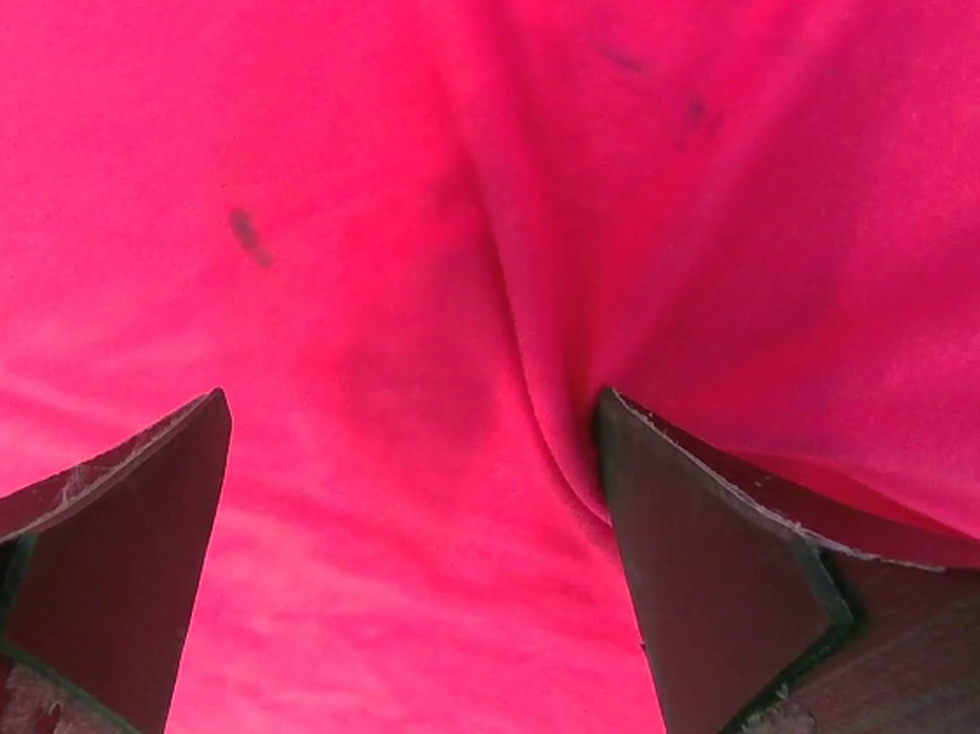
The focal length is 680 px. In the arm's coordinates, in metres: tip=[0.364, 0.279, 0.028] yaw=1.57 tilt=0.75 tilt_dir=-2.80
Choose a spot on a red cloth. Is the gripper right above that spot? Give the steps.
Red cloth: pixel (408, 171)
Where the gripper would land: (423, 398)
Offset right in the image ≈ -0.002 m
Offset up in the image ≈ 0.052 m
Image right, in the arm's axes = (cos(yaw), sin(yaw)) = (cos(1.57), sin(1.57)) = (0.001, 1.000)
Image up, in the arm's axes = (-sin(yaw), cos(yaw)) = (-1.000, 0.001)
Move = offset right × image right + offset up × image up = -0.002 × (0.001, 1.000) + 0.052 × (-1.000, 0.001) = (-0.052, -0.002) m
Goal = tip + move = (0.364, 0.279) + (-0.052, -0.002) = (0.312, 0.277) m
Length of the move = √((-0.052)² + (-0.002)²) = 0.052 m
Lined up (within 0.02 m)? 0.052 ≥ 0.02, so no
